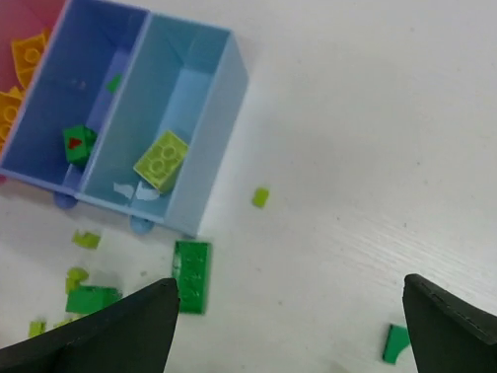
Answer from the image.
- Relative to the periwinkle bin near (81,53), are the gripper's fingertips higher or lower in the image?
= lower
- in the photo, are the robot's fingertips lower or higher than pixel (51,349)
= higher
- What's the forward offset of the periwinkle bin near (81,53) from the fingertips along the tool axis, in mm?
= 272
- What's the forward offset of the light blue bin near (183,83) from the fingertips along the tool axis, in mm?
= 280
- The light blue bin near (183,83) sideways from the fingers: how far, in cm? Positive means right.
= -11.2
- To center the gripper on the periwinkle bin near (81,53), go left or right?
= left
